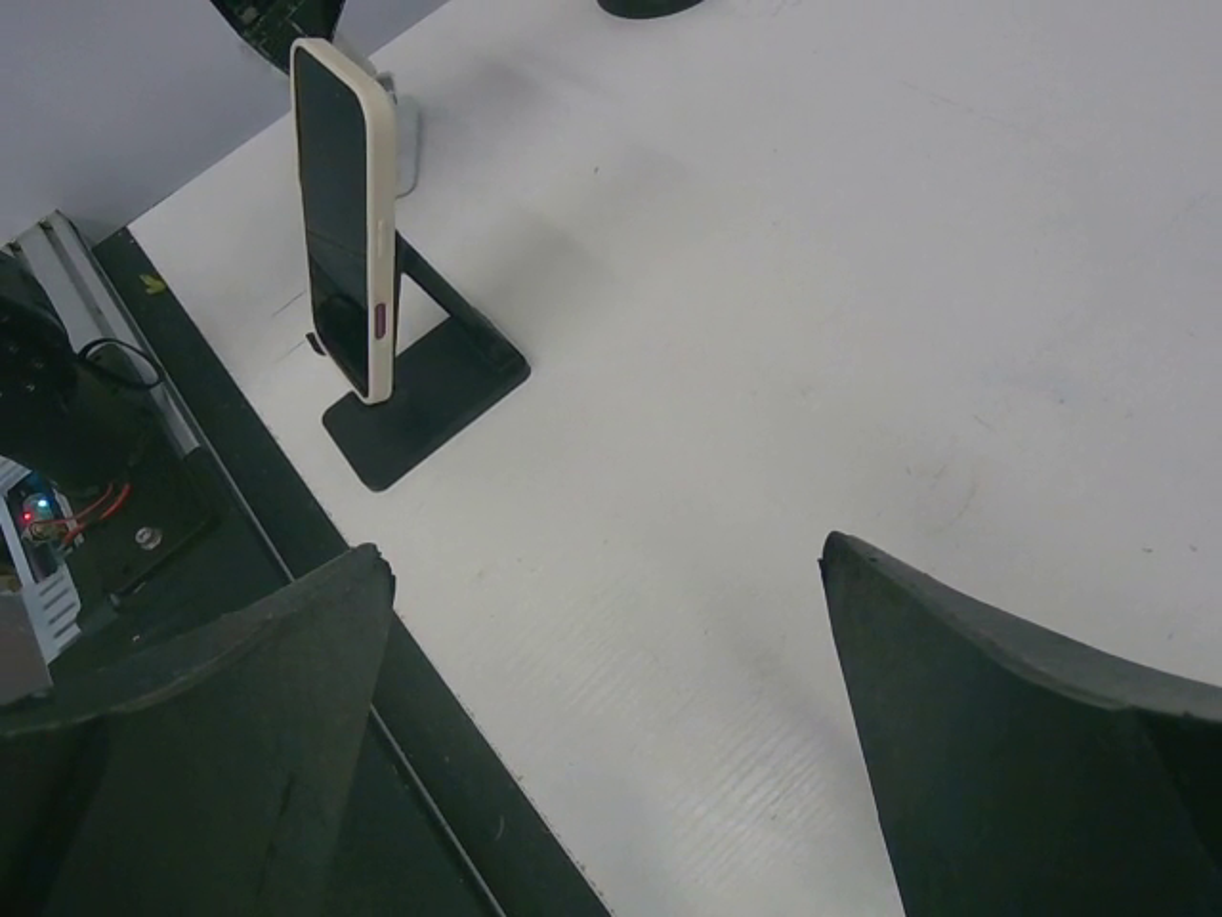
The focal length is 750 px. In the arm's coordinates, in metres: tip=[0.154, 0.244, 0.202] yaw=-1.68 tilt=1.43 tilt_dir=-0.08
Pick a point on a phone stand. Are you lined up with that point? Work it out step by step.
Phone stand: at (461, 367)
Where the gripper would land if lowered vertically: (714, 743)
Gap right in the picture ≈ -0.131 m
Gap up in the picture ≈ 0.211 m
Picture right, in the arm's axes = (cos(yaw), sin(yaw)) = (cos(-1.68), sin(-1.68)) = (-0.109, -0.994)
Picture up, in the arm's axes = (-sin(yaw), cos(yaw)) = (0.994, -0.109)
Move = gap right × picture right + gap up × picture up = -0.131 × (-0.109, -0.994) + 0.211 × (0.994, -0.109) = (0.224, 0.107) m
Goal = tip + move = (0.154, 0.244) + (0.224, 0.107) = (0.378, 0.351) m
Length of the move = √(0.224² + 0.107²) = 0.248 m
Lined up (within 0.02 m)? 0.248 ≥ 0.02, so no
